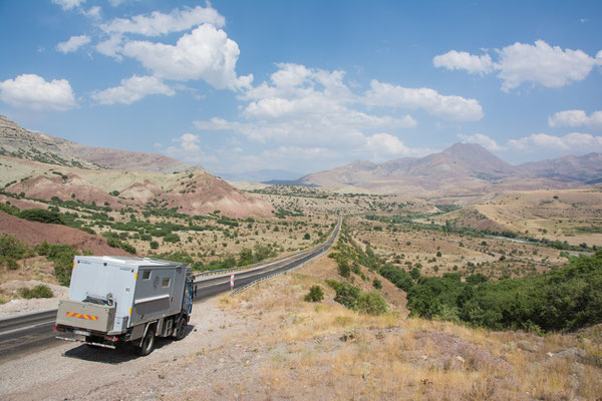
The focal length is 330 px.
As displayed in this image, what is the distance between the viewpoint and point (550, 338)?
40.7ft

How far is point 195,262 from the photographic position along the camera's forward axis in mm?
49062

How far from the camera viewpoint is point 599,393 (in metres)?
7.37

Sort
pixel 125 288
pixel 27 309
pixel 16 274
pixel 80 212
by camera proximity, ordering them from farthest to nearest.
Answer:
pixel 80 212 → pixel 16 274 → pixel 27 309 → pixel 125 288

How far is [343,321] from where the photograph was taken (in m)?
16.8

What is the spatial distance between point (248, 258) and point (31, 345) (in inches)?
1451

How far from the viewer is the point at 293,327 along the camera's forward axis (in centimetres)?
1641

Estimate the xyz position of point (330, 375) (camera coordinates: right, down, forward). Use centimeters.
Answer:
(86, 510, 948)

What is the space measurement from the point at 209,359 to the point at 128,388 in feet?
10.6

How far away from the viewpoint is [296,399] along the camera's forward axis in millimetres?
8070

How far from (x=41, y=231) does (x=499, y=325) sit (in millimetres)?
47009

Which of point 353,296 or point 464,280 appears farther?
point 464,280

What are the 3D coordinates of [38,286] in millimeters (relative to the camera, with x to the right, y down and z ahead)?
(-16950, 5542, 21047)

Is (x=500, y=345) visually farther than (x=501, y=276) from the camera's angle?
No

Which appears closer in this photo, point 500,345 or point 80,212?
point 500,345

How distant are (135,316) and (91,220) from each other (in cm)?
7088

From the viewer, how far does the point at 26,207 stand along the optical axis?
61.1 metres

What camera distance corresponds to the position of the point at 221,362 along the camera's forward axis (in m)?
11.5

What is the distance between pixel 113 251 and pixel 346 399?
144 ft

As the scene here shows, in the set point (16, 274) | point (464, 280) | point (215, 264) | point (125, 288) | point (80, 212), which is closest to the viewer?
point (125, 288)

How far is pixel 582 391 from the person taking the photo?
7.65 m

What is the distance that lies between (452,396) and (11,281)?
2646cm

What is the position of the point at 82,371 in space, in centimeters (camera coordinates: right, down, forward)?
(-700, 548, 1045)
